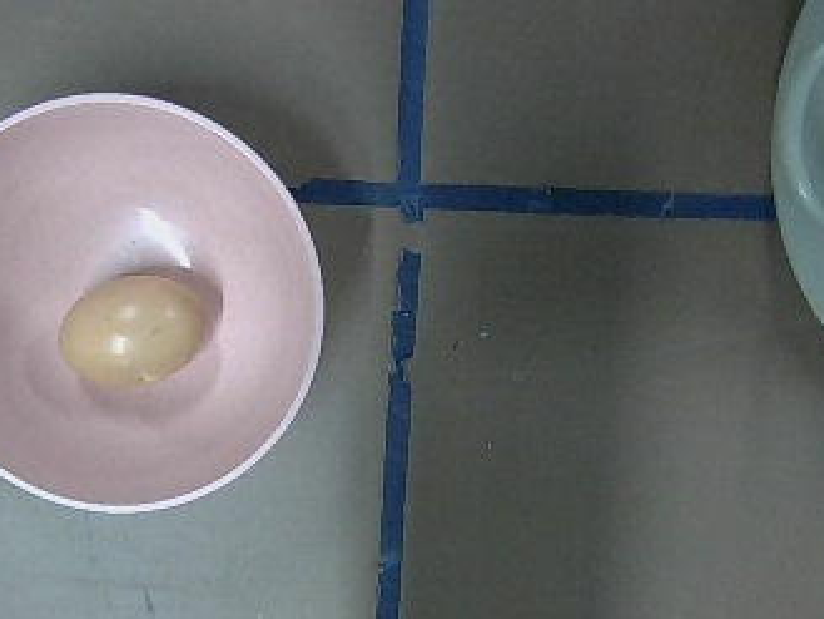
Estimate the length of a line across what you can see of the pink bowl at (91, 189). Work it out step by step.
Actual size ≈ 14.1 cm
Edges: (113, 93), (113, 509)
Apparent size = 509 - 93 = 416 px
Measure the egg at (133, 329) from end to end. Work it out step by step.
Actual size ≈ 5.6 cm
Edges: (58, 345), (208, 315)
Apparent size = √((208 - 58)² + (345 - 315)²) = 153 px
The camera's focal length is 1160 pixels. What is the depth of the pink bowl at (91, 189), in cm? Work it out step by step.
Distance = focal length · actual size / apparent size = 1160 · 14.1 / 416 = 39.3 cm
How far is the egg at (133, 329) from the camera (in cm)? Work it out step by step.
Distance = focal length · actual size / apparent size = 1160 · 5.6 / 153 = 42.5 cm
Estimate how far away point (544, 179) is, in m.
0.440
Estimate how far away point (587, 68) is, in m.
0.429
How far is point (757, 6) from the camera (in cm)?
42.3
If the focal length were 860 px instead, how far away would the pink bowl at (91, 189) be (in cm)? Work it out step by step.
Distance = focal length · actual size / apparent size = 860 · 14.1 / 416 = 29.1 cm
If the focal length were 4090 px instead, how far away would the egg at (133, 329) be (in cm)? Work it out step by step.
Distance = focal length · actual size / apparent size = 4090 · 5.6 / 153 = 149.7 cm
